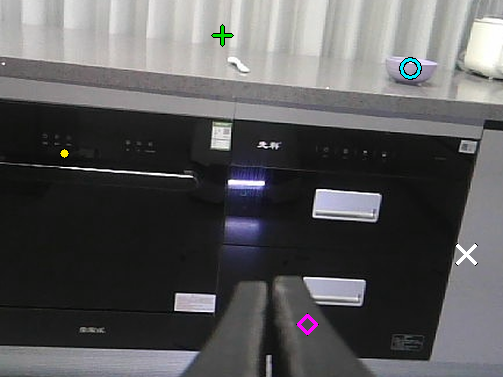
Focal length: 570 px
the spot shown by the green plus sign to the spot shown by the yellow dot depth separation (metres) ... 0.58
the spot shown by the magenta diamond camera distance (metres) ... 0.10
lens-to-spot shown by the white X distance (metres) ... 1.44
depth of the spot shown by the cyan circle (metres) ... 1.40
